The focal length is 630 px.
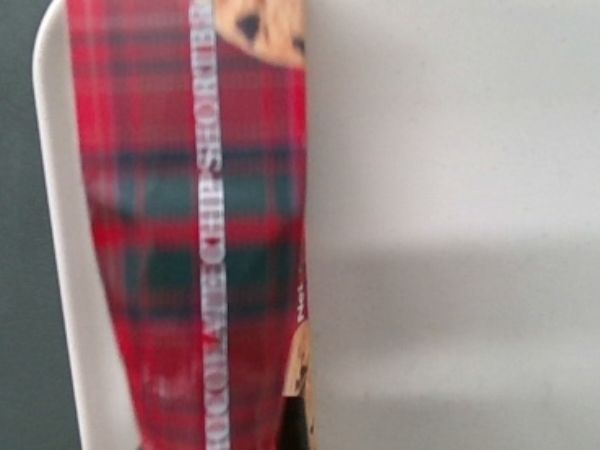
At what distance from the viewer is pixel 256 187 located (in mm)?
102

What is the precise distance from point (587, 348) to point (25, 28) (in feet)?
0.60

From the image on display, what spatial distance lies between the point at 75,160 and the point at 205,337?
0.09 m

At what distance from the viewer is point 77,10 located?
0.10m

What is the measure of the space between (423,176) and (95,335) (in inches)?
4.12

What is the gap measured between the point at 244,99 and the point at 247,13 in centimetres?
1.3

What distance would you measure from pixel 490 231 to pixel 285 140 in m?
0.10

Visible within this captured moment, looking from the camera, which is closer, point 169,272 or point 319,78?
point 169,272

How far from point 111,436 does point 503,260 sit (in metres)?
0.12

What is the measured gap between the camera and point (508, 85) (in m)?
0.18

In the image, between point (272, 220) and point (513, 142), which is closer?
point (272, 220)

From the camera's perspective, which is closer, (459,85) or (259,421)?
(259,421)

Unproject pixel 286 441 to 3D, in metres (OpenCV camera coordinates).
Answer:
(-0.003, 0.045, 0.131)

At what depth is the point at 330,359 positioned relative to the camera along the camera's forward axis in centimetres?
18.7

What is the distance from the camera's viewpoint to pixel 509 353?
0.19 metres

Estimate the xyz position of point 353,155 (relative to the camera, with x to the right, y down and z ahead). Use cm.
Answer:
(1.5, -2.0, 17.8)

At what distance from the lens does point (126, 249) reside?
101 mm

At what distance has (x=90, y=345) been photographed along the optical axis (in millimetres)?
180

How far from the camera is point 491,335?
0.19 m

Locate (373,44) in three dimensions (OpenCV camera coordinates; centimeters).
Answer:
(2.0, -4.9, 17.3)

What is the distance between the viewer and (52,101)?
0.559 feet
